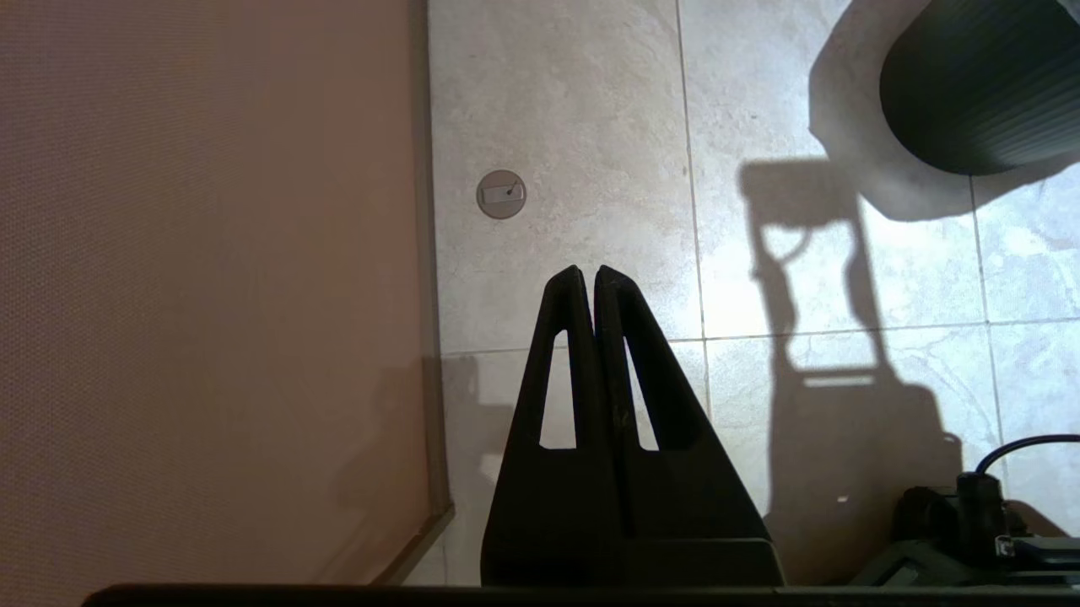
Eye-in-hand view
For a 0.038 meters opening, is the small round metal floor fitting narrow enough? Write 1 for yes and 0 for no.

0

